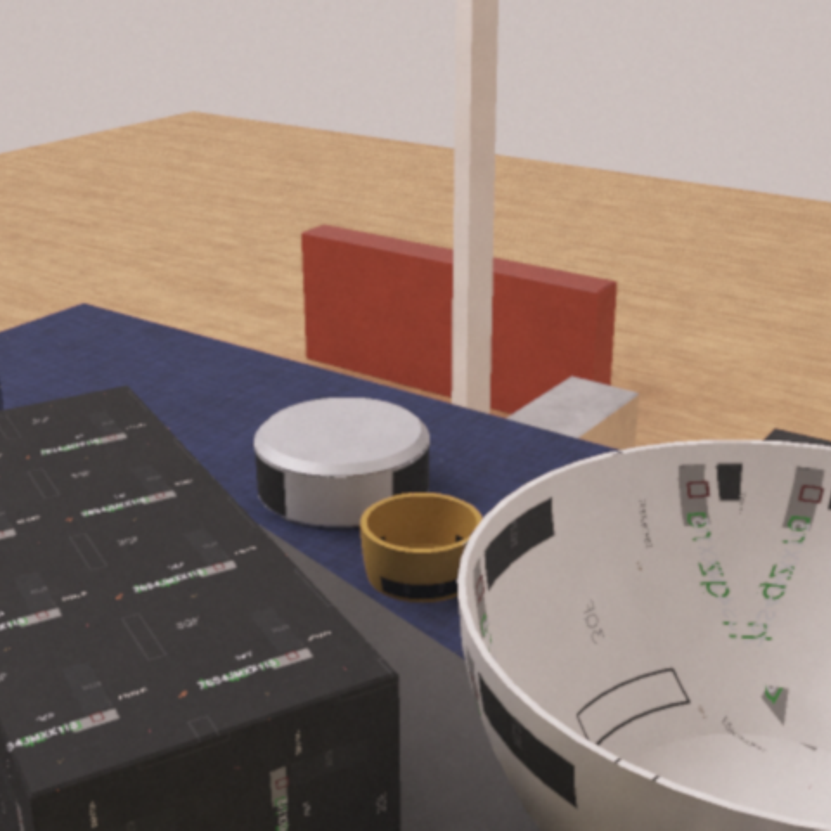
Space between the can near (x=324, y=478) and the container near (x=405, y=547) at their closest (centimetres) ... 1.7
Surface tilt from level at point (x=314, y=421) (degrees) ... 0
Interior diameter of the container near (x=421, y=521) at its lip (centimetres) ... 4.8
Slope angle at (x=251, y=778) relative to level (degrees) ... 90
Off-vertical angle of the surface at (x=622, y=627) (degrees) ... 30
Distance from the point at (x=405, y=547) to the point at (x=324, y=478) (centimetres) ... 6.9
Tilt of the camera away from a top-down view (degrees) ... 66
